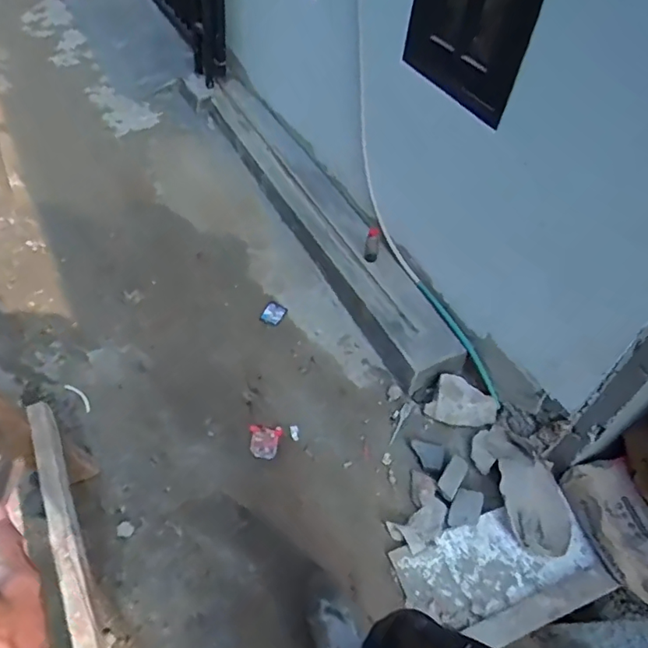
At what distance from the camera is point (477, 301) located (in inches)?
63.59

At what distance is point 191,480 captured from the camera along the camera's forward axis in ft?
4.590

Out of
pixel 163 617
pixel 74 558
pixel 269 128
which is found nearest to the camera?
pixel 74 558

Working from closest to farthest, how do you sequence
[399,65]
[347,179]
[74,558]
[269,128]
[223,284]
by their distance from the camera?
[74,558] < [399,65] < [223,284] < [347,179] < [269,128]

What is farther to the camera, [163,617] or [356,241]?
[356,241]

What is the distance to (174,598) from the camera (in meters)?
1.228

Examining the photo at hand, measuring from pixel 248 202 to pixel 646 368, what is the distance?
1.409 metres

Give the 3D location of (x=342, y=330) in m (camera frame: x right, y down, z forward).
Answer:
(0.063, 0.023, 1.804)

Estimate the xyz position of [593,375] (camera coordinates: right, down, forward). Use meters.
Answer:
(0.666, 0.128, 1.288)

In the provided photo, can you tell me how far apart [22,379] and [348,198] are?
1273 mm

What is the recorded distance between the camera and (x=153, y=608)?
3.978ft

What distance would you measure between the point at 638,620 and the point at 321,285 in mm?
1327

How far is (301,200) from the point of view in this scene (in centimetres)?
209.4

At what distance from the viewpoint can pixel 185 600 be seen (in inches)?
48.38

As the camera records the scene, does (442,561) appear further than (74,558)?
Yes

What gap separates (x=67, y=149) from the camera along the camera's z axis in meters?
2.145

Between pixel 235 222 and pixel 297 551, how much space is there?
1.135 meters

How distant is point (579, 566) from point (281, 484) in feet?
2.514

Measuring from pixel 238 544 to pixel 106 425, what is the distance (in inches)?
20.09

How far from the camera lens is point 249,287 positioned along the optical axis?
1844 millimetres

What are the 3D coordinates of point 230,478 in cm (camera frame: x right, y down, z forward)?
(-25.4, 41.9, 141.0)

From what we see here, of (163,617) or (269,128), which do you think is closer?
(163,617)

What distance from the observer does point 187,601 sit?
1.227 meters
